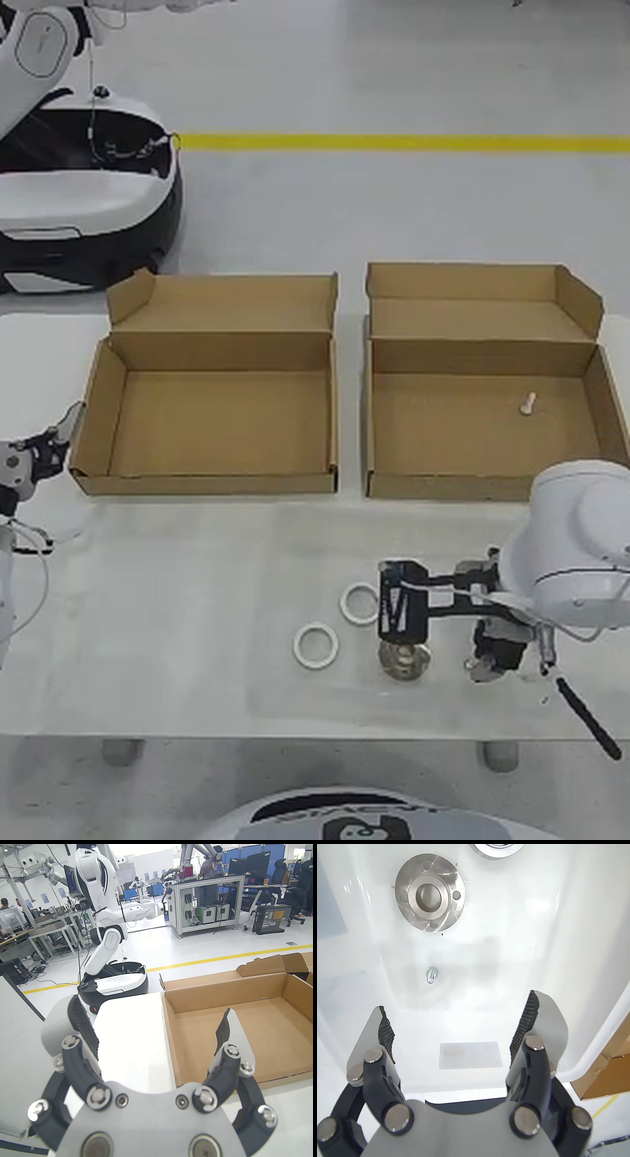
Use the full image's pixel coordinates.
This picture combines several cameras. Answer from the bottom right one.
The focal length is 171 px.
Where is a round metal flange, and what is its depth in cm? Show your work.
Location: (407, 889)
Opposite edges: (395, 893), (464, 893)
Size in pixels = 464 - 395 = 69 px
Real size: about 5.5 cm
Distance = focal length * real size / size in pixels = 171 * 5.5 / 69 = 13.6 cm
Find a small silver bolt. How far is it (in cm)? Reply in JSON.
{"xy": [431, 975], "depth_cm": 17.4}
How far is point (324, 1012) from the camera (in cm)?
10.2
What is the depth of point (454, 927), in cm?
15.9
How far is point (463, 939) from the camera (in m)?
0.167
